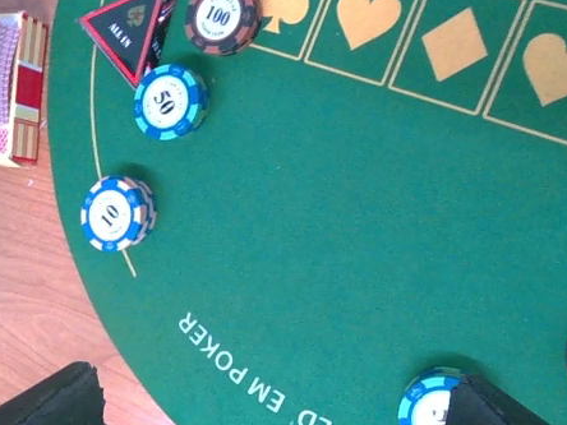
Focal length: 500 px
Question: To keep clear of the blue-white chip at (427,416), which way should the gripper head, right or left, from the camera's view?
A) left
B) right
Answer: A

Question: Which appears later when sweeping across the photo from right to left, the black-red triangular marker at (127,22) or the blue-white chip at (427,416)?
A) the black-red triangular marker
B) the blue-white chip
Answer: A

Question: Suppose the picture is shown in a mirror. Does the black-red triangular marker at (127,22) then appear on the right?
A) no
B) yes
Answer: B

